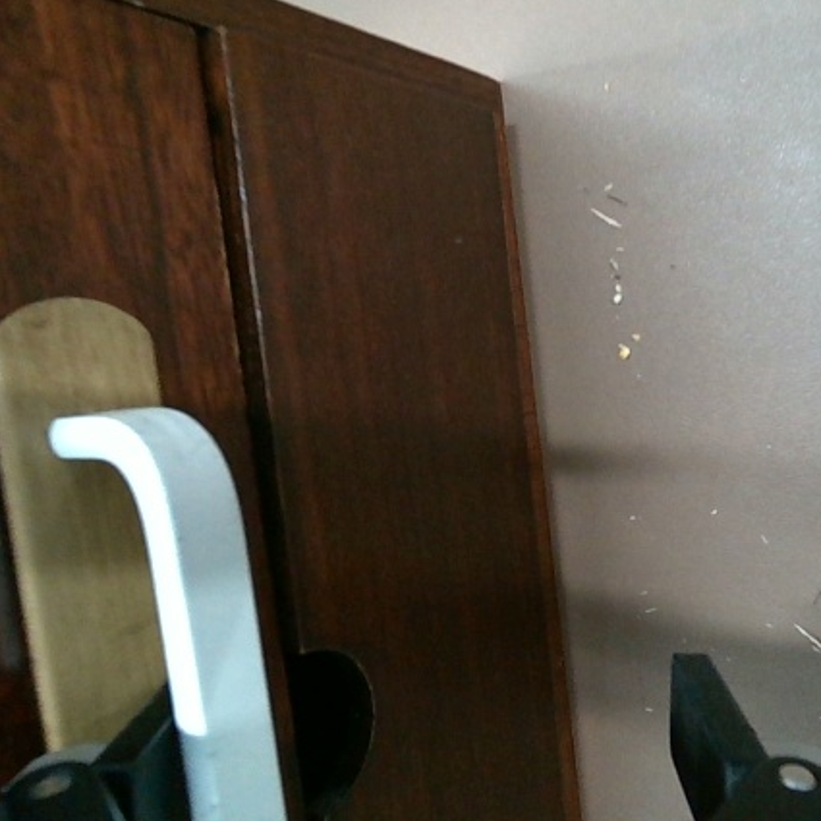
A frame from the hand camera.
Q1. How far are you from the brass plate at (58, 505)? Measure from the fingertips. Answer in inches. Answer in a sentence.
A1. Measured from the fingertips, the brass plate at (58, 505) is 3.4 in away.

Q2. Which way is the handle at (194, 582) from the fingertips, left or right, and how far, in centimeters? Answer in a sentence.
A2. For the fingers to line up with the handle at (194, 582), the hand should shift 3.7 cm to the left.

